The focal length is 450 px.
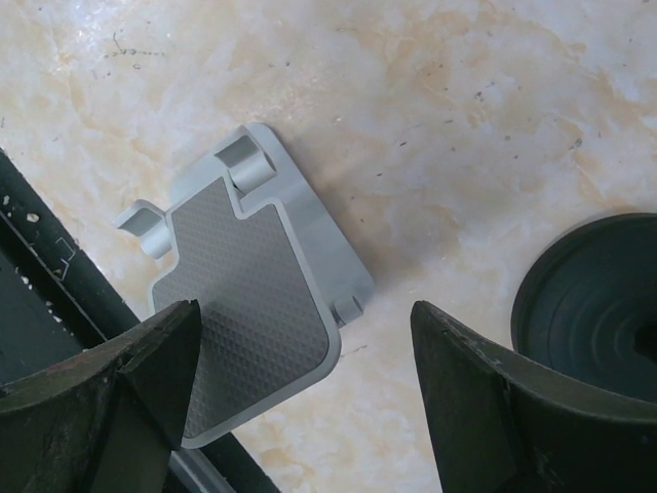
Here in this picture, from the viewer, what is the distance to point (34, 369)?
269 millimetres

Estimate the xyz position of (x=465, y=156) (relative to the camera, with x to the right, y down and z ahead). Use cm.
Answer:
(6.7, -4.4, 22.0)

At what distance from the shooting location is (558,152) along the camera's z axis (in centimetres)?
21.5

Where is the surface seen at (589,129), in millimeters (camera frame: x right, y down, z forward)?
(123, -55, 212)

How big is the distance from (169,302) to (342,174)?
11.0cm

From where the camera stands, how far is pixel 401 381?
0.252 metres

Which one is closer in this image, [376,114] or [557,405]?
[557,405]

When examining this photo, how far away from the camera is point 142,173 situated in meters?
0.237

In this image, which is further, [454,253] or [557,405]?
[454,253]

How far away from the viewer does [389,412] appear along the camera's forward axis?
258 mm

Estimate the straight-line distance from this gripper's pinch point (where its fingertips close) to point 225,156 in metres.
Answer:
0.068

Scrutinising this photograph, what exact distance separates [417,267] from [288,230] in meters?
0.106

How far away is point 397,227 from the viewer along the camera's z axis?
231mm

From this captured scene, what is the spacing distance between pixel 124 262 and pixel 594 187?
25.1 centimetres

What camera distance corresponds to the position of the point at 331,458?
27.0 cm

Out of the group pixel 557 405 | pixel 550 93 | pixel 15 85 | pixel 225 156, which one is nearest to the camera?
pixel 557 405

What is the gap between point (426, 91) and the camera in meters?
0.214

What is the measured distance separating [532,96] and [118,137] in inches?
8.24

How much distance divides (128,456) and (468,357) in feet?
0.247

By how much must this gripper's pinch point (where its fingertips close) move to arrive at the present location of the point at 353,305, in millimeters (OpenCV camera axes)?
(21, 9, 79)

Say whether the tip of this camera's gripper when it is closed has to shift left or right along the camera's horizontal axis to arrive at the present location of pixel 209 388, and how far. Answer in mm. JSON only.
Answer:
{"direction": "left", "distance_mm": 28}

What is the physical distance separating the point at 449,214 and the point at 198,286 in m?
0.132

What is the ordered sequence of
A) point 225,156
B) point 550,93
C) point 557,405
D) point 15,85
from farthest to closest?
point 15,85, point 550,93, point 225,156, point 557,405

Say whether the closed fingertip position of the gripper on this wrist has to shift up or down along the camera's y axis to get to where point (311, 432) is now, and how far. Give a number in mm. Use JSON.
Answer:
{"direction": "down", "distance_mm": 91}

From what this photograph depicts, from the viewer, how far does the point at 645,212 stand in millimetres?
219

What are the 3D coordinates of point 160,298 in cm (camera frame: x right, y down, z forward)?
(-6.2, 1.9, 16.2)

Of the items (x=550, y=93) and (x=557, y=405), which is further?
(x=550, y=93)
